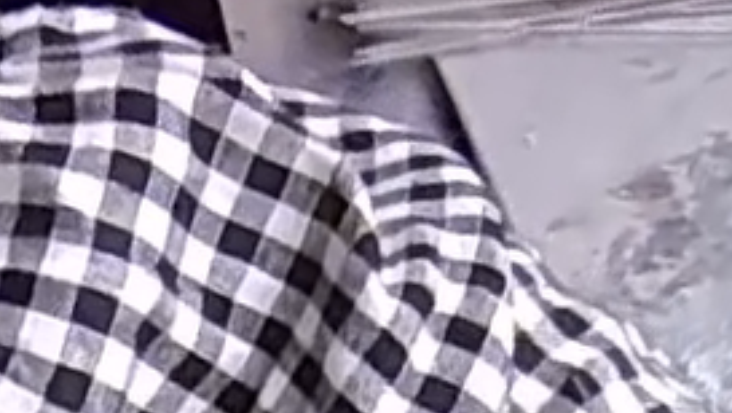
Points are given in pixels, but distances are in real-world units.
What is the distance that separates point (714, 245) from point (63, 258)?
32.7 centimetres

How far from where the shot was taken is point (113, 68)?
0.23 metres

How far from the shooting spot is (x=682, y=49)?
0.57 metres

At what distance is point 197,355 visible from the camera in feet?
0.77

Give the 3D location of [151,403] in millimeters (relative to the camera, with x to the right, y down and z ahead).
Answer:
(-29, 27, 232)

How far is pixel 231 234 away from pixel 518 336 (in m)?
0.04

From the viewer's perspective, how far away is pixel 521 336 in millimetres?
243

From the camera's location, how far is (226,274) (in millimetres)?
238

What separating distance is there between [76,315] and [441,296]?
51mm

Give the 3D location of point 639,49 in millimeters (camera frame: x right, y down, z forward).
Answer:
(96, -55, 576)

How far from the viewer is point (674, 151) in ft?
1.79

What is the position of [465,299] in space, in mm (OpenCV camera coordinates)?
(14, 13, 237)

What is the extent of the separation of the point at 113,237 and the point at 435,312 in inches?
1.80

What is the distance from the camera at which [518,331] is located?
0.24 m

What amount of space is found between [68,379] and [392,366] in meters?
0.04

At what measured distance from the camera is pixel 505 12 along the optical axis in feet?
1.97

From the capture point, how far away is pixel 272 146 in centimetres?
23.7
